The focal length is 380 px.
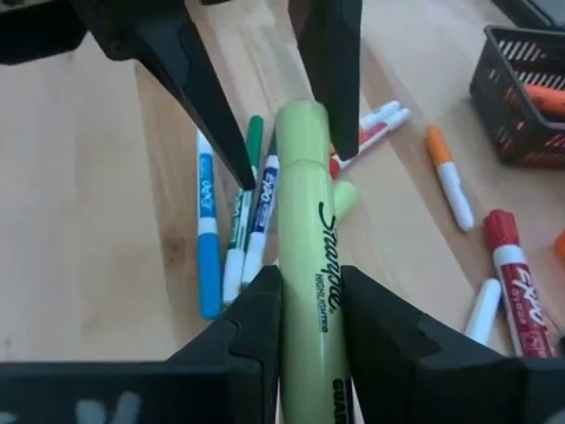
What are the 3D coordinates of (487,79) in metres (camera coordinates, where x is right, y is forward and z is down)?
(0.160, 0.300, -0.103)

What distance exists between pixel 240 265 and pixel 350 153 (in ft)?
0.341

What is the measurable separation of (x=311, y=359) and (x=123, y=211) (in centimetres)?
17.5

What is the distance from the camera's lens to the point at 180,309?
0.198m

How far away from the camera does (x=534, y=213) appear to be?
0.272m

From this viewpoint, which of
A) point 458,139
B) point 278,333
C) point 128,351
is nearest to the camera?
point 278,333

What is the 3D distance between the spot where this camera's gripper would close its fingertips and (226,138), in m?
0.049

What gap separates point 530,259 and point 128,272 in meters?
0.248

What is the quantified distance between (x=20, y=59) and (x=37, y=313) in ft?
0.392

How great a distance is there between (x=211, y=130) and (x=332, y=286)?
0.059 m

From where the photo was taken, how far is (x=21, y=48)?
13.6cm

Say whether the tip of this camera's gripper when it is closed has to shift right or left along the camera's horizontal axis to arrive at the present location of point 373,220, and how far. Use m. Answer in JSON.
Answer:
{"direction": "right", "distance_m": 0.051}

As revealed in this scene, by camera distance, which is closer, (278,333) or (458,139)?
(278,333)

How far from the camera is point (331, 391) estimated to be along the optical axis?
0.082 meters

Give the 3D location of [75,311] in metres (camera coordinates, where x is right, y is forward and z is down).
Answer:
(-0.104, 0.189, 0.050)

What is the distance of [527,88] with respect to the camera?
31.4 centimetres

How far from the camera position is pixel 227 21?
34.1 cm

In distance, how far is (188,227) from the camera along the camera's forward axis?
22.4 centimetres

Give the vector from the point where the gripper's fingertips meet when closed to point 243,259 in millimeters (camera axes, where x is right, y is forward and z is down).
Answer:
(-30, 102, 7)

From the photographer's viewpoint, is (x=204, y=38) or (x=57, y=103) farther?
(x=204, y=38)

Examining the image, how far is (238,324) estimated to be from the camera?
2.78 inches

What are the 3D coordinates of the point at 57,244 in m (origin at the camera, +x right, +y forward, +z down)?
(-0.124, 0.206, 0.018)

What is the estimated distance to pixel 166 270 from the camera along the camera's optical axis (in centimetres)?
20.8

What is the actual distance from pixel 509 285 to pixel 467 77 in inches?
8.36

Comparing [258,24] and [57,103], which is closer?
[57,103]

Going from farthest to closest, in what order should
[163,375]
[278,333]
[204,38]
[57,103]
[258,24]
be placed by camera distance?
[258,24], [204,38], [57,103], [278,333], [163,375]

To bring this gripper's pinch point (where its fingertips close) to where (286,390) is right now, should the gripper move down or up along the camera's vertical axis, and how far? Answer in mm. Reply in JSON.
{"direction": "down", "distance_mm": 20}
